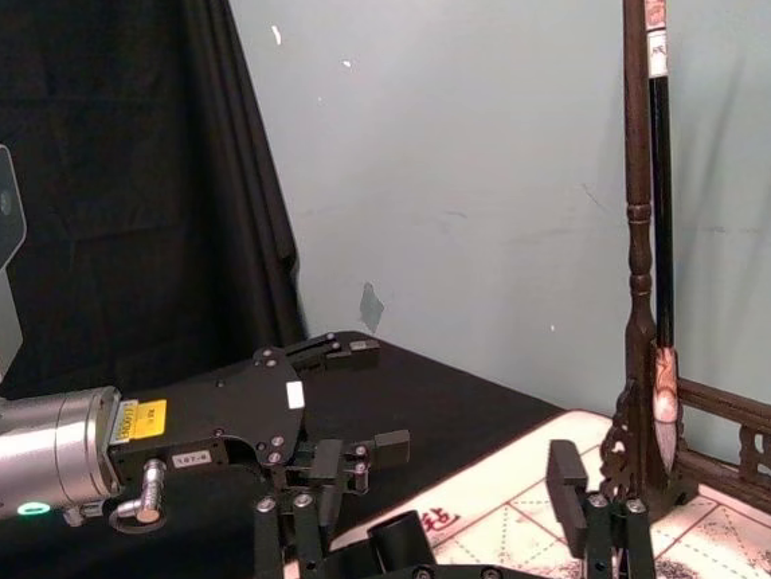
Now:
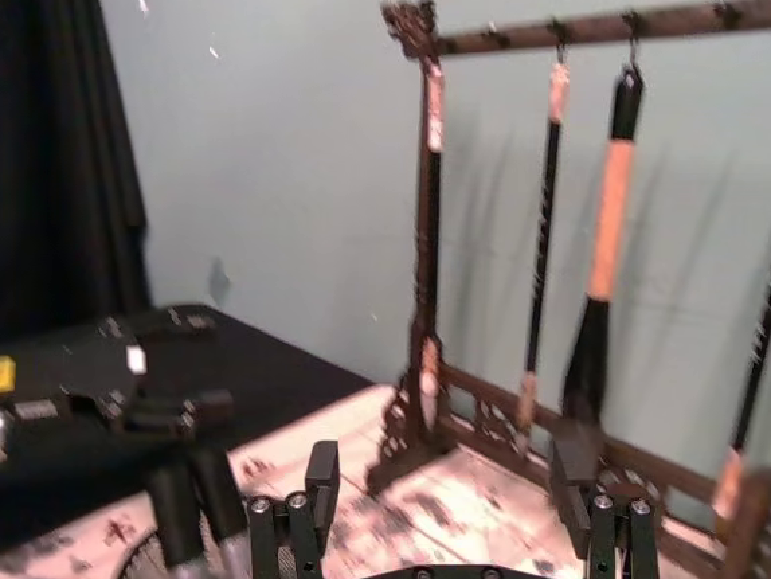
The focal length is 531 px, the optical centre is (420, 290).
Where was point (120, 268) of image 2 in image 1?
[275, 301]
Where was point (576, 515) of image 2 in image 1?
on the gripper
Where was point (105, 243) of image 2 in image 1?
[260, 278]
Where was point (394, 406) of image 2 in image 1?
[611, 437]
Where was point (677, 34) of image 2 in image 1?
out of view
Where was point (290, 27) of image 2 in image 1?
[427, 12]
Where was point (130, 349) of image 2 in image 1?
[289, 384]
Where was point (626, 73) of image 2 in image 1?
out of view
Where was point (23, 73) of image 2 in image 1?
[181, 124]
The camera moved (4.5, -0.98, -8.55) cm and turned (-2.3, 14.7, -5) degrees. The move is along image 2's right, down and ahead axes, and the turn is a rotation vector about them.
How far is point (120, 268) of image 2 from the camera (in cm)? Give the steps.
In image 1: (275, 301)
Lens distortion: small
With the camera's turn undone = (275, 301) rotated by (2.3, -14.7, 5) degrees = (114, 259)
Parallax in y = 259 - 268 = -9 px, too small to triangulate
Depth: about 92.4 cm
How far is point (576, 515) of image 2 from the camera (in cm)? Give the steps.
In image 1: it moves with the camera, so can't triangulate
Depth: about 13.9 cm
